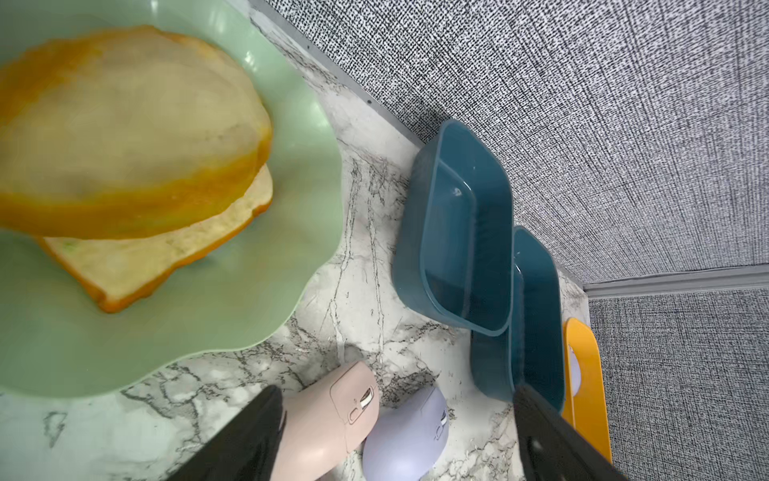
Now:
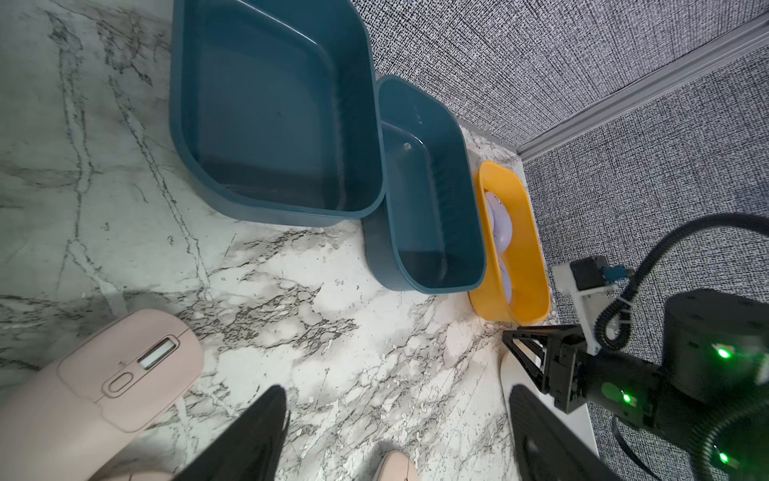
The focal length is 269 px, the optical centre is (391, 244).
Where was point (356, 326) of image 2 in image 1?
[454, 417]
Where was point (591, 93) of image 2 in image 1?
[667, 265]
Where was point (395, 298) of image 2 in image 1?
[483, 402]
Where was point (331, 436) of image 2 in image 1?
out of view
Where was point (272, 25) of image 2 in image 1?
[448, 173]
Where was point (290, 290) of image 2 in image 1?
[422, 370]
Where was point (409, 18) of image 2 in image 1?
[534, 182]
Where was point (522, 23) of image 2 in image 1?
[620, 205]
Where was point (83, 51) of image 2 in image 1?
[361, 182]
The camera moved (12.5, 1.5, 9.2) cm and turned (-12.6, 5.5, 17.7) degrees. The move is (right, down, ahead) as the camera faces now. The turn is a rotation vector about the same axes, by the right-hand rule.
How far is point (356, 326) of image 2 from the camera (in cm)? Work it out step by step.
In image 1: (454, 417)
Lens distortion: small, but non-square pixels can throw off triangulation
Estimated depth ~ 27.7 cm
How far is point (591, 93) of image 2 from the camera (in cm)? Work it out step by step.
In image 1: (667, 265)
Lens distortion: small, but non-square pixels can throw off triangulation
Estimated depth ~ 57.3 cm
